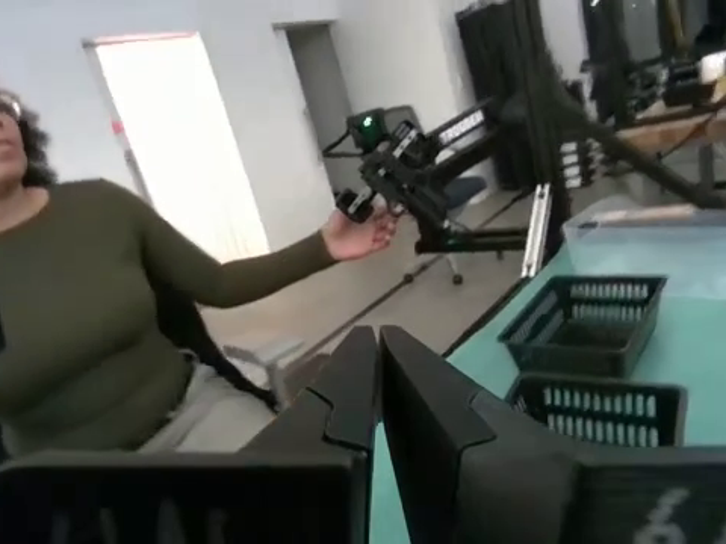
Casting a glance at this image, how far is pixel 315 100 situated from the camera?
3763 mm

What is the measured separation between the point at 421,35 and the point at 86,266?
337.4 cm

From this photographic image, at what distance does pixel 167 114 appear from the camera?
3073mm

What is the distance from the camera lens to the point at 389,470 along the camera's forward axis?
1.313 ft

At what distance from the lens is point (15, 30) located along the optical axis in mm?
2444

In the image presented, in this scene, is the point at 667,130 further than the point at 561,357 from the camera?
Yes

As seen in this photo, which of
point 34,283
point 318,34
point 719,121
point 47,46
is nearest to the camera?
point 34,283

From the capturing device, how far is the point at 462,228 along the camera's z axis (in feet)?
3.033

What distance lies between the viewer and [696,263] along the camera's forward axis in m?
0.526

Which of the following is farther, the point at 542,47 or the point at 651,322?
the point at 542,47

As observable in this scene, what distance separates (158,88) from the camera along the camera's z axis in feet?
9.917

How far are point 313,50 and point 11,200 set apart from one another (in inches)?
140.27

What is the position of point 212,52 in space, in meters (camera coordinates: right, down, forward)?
(-1.000, -1.461, 3.223)

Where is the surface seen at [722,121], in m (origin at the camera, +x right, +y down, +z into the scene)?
(1.105, -0.463, 1.558)

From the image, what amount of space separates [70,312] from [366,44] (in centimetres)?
359.4

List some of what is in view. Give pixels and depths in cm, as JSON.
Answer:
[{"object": "person", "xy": [70, 302], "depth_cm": 57.3}]

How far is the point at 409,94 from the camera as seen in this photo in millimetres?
3650

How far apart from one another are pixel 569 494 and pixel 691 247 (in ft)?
1.925
